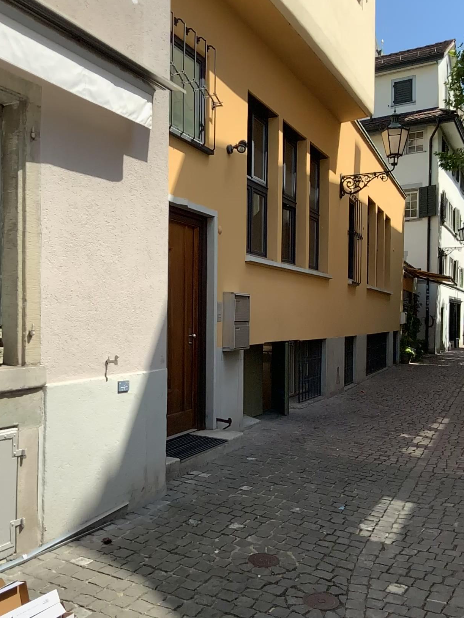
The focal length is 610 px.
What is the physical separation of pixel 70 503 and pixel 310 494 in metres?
1.95

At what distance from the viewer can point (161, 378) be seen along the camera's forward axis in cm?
464

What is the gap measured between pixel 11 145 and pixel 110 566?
2.47 m

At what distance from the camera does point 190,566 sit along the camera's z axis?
3.46 meters

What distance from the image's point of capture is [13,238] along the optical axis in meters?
3.60

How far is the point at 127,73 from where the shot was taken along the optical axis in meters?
4.13

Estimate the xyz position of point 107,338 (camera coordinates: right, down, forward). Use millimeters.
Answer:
(-842, 200, 4150)

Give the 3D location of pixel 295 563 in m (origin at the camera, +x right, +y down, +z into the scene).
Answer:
(0.38, 1.51, 3.58)

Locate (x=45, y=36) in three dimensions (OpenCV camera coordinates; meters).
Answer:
(-1.01, -1.48, 3.37)

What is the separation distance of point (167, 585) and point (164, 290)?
2228 mm

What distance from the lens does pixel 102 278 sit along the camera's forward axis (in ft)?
13.4

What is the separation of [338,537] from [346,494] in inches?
36.1

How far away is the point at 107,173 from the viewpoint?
4119mm

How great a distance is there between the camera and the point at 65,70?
11.5 ft

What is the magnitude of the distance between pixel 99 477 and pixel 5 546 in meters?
0.80

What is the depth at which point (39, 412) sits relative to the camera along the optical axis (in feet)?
11.8

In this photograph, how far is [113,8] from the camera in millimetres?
4158
